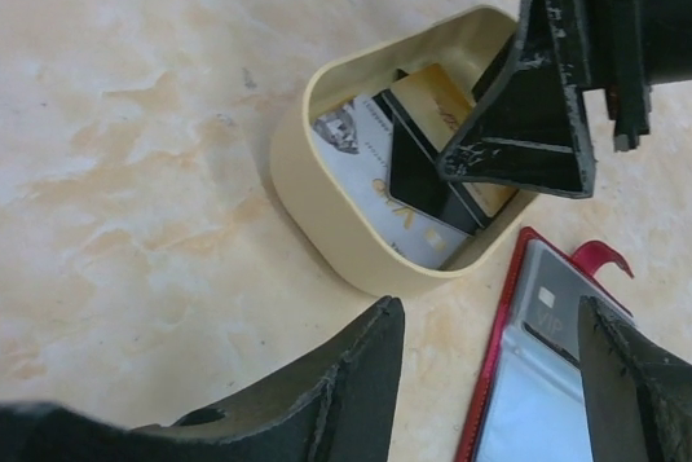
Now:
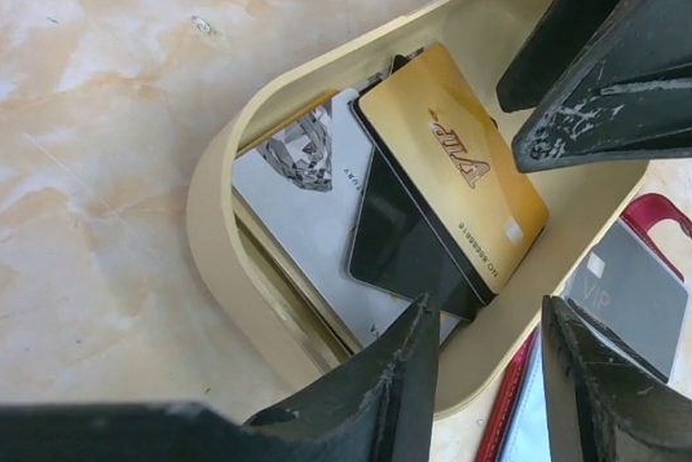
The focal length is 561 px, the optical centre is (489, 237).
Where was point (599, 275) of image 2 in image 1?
[550, 305]
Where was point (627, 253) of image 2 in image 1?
[573, 287]
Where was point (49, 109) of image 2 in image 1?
[120, 176]
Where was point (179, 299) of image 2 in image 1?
[209, 312]
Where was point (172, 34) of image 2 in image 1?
[204, 126]
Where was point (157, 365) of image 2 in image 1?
[193, 361]
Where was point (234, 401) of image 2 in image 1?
hidden
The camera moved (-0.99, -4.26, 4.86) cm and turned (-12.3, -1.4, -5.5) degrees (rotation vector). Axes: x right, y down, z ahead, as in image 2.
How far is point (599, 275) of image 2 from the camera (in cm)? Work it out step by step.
Match in image 1: (550, 305)
Lens distortion: small
Without the rotation = (550, 305) rotated by (12.3, 1.4, 5.5) degrees = (563, 190)
Parallax in y = 190 - 275 = -85 px
Pixels from centre = 190 - 237 = -47 px
Depth = (focal length × move down - pixels from centre × move ahead) / parallax = (561 × (-4.26) - (-47) × 4.86) / (-85) = (-2389.86 - (-228.42)) / (-85) = -2161.44 / (-85) = 25.4 cm
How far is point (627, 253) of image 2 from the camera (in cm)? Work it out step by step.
Match in image 1: (573, 287)
Lens distortion: small
Without the rotation = (573, 287) rotated by (12.3, 1.4, 5.5) degrees = (588, 175)
Parallax in y = 175 - 253 = -78 px
Pixels from centre = 175 - 237 = -62 px
Depth = (focal length × move down - pixels from centre × move ahead) / parallax = (561 × (-4.26) - (-62) × 4.86) / (-78) = (-2389.86 - (-301.32)) / (-78) = -2088.54 / (-78) = 26.8 cm
